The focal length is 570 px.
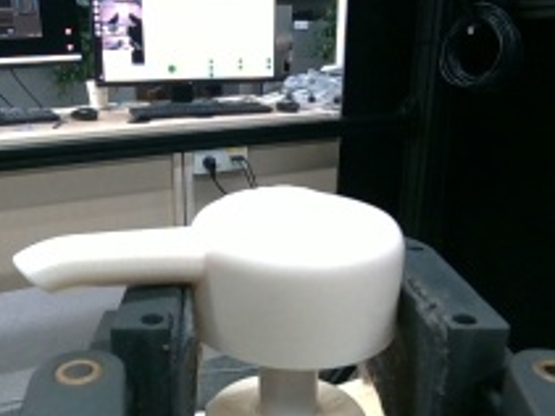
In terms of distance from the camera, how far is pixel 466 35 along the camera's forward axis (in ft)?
4.142

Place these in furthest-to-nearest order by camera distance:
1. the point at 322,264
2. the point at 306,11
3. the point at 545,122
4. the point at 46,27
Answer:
the point at 306,11, the point at 46,27, the point at 545,122, the point at 322,264

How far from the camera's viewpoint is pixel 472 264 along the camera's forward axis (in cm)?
142.9

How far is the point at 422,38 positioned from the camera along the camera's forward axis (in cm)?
135.2

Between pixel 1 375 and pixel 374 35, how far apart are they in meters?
1.430

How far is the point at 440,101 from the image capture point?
53.51 inches

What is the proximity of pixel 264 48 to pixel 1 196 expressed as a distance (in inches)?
37.84

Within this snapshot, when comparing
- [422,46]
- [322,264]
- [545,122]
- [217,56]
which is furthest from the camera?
[217,56]

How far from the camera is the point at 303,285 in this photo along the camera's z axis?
8.2cm

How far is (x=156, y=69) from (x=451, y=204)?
0.979 metres

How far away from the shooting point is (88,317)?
2.027m

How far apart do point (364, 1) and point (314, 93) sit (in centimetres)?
65.5

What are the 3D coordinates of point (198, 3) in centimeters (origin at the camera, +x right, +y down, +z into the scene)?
(-24.9, -63.4, 180.1)

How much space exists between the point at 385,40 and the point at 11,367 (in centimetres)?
143.4

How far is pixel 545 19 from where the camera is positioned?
119.8 centimetres

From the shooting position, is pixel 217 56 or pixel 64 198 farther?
pixel 217 56

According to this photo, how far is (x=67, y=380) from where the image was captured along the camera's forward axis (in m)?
0.067

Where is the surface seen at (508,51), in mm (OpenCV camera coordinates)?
(462, -313, 1196)

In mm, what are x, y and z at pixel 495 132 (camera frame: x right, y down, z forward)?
(485, -166, 1321)

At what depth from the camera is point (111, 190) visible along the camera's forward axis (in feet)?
5.111

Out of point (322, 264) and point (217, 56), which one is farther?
point (217, 56)

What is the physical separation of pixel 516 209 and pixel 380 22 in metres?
0.521

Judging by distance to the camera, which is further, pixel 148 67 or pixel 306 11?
pixel 306 11
